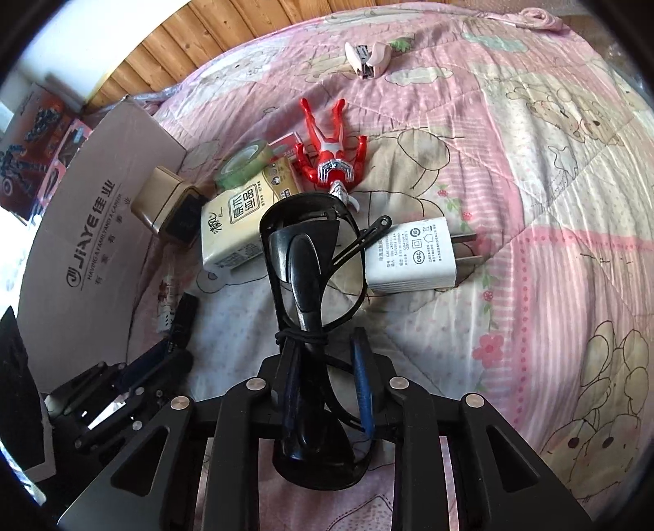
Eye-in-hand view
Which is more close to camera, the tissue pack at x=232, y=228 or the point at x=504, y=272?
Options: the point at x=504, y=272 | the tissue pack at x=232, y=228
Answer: the point at x=504, y=272
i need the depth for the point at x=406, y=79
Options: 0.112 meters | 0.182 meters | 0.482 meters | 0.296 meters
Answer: 0.182 meters
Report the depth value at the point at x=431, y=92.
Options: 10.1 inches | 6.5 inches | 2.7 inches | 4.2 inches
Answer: 6.5 inches
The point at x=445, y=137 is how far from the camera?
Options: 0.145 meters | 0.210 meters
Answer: 0.145 meters
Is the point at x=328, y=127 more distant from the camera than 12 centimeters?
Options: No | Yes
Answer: Yes
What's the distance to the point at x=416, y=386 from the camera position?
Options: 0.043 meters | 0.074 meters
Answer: 0.074 meters
